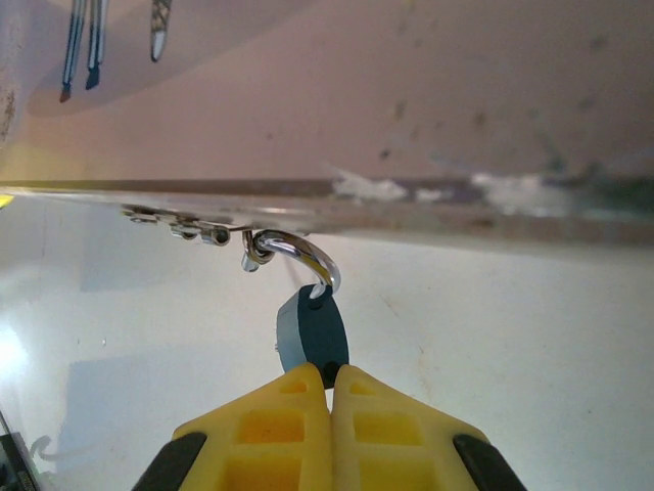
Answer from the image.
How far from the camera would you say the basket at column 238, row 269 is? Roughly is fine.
not in frame
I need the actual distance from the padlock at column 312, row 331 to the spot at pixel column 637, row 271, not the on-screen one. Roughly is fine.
about 0.07 m
